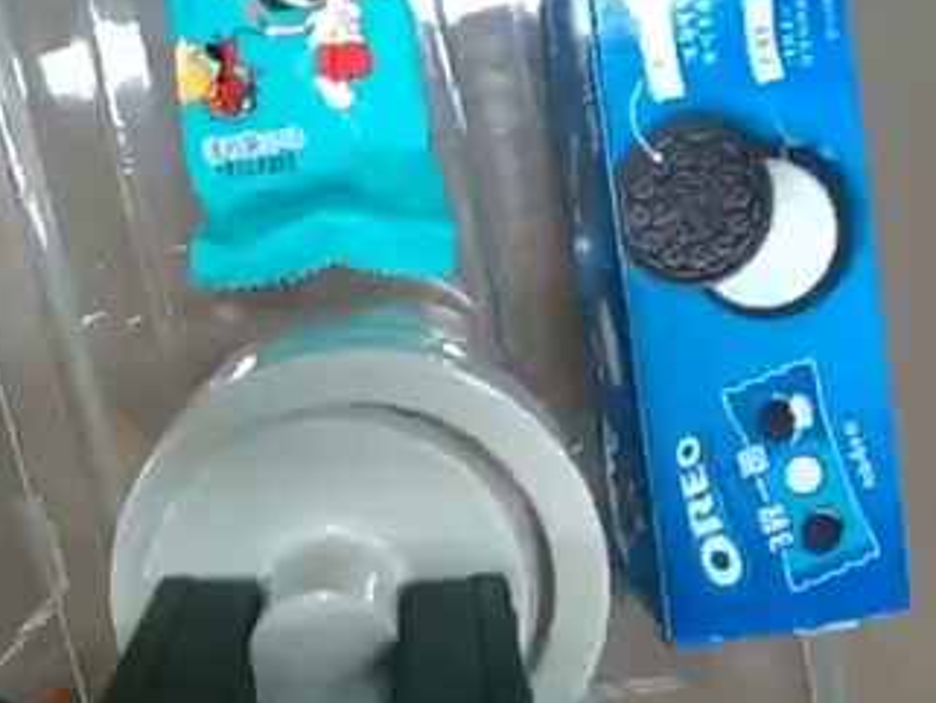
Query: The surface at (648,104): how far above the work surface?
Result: Its height is 0.085 m.
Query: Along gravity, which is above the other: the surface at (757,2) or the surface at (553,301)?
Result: The surface at (757,2) is higher.
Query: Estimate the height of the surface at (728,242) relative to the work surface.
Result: Its height is 0.085 m.
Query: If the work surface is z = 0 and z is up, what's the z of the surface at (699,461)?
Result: It's 0.085 m up.
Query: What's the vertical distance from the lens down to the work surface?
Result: It's 0.346 m up.
